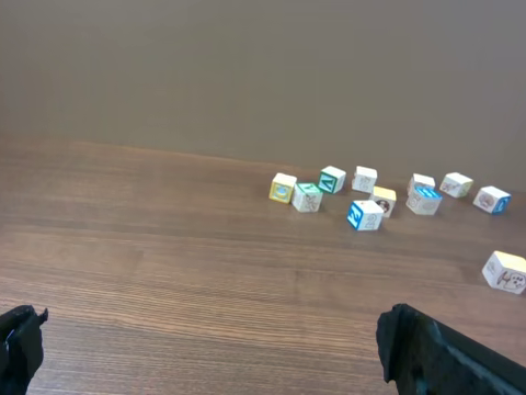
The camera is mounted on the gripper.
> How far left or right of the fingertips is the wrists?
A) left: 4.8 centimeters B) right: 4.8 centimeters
B
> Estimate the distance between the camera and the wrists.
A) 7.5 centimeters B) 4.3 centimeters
A
